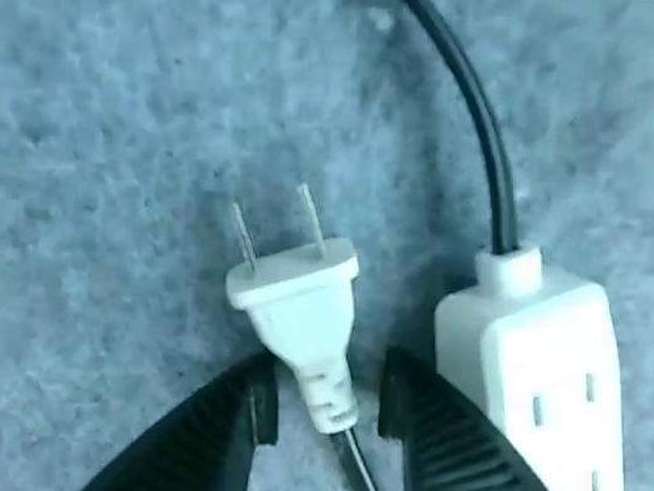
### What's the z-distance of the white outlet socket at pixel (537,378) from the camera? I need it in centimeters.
10.1 centimetres.

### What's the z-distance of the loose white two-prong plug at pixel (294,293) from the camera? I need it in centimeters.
10.3 centimetres.

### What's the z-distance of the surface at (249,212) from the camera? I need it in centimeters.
10.5 centimetres.

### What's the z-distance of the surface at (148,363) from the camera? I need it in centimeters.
11.4 centimetres.

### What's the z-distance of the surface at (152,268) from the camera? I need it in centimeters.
10.8 centimetres.

